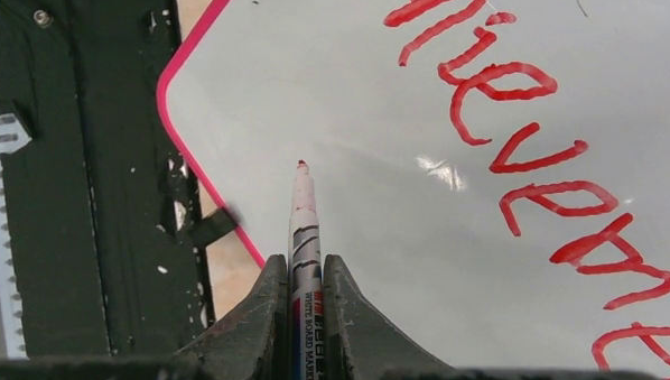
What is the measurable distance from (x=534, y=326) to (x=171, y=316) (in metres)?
0.215

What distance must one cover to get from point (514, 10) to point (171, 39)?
0.222 meters

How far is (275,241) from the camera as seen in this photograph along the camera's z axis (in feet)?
0.825

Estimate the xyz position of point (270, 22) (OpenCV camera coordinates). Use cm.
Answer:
(-2.6, -6.8, 19.7)

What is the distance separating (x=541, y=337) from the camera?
0.188m

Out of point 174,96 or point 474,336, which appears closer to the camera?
point 474,336

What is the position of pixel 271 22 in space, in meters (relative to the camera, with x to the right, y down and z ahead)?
(-0.026, -0.068, 0.197)

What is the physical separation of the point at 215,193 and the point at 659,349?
0.675ft

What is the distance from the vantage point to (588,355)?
7.10 inches

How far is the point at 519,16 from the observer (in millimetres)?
148

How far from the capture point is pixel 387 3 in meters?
0.169

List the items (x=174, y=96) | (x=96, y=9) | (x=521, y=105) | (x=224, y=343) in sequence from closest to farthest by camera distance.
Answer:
1. (x=224, y=343)
2. (x=521, y=105)
3. (x=174, y=96)
4. (x=96, y=9)

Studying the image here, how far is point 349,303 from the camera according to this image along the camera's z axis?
0.334ft

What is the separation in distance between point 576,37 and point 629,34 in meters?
0.013

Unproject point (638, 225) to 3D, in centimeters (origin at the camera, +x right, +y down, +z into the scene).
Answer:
(9.5, 1.1, 15.3)

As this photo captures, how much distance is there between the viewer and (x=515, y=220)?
175 mm

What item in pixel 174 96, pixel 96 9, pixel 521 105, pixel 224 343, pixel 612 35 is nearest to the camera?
pixel 224 343

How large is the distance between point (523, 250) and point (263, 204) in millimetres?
125

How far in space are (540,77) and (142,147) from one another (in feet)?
0.775

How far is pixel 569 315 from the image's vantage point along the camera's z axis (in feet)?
0.583

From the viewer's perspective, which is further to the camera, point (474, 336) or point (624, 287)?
point (474, 336)

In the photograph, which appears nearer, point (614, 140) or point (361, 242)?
point (614, 140)

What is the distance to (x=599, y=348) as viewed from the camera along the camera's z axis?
0.176m
